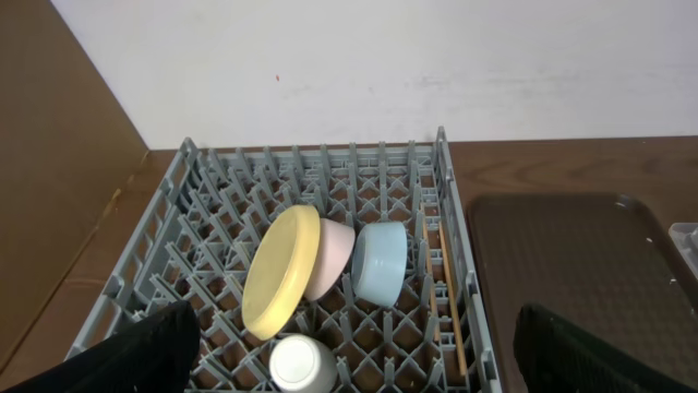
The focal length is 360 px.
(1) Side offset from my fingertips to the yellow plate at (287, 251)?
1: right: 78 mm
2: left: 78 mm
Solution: 2
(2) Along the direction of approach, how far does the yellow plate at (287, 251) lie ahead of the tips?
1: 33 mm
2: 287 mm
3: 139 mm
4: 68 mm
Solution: 2
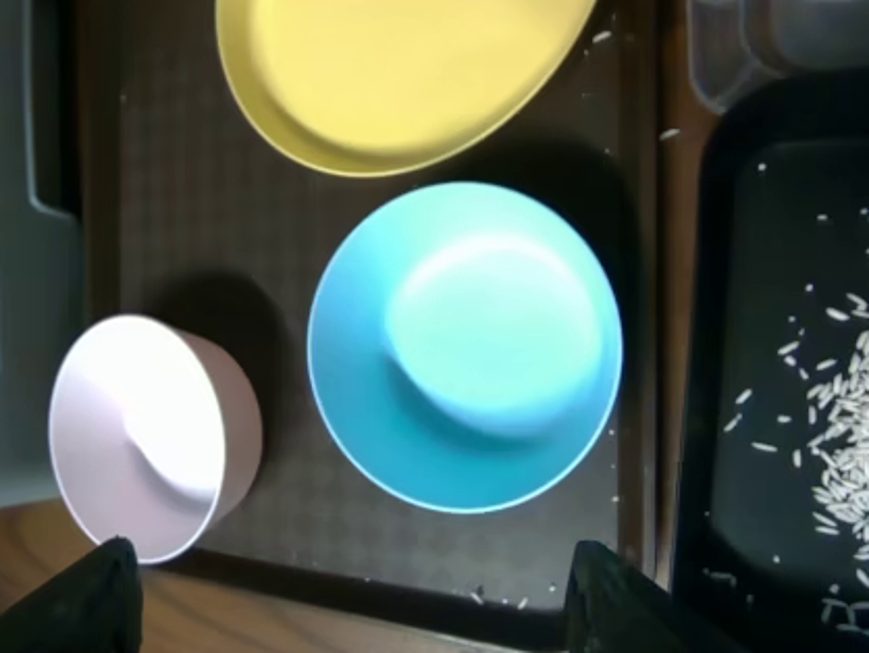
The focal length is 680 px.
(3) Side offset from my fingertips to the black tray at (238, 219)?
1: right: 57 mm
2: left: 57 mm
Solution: 2
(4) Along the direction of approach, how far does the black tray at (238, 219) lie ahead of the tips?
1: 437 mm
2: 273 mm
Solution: 2
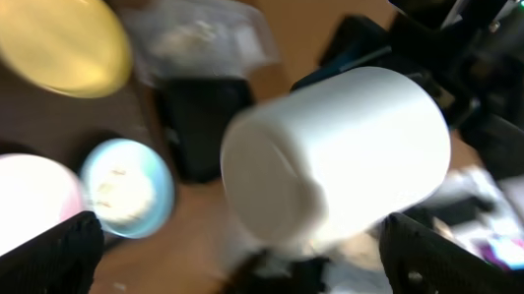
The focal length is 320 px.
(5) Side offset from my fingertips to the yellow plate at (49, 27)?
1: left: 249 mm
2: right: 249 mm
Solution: 1
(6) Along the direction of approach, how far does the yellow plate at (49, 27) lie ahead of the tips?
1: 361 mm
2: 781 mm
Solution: 1
